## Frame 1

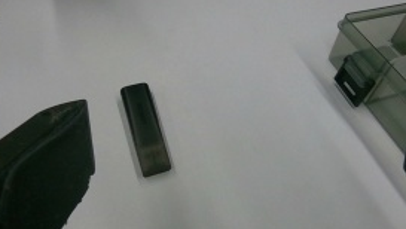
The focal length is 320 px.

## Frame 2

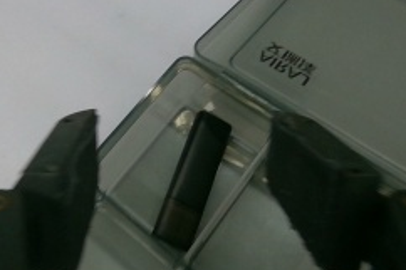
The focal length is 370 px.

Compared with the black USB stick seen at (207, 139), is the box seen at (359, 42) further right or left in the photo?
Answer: right
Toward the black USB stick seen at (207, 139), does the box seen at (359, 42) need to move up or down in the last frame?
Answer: down
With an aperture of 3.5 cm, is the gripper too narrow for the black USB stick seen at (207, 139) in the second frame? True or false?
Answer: false
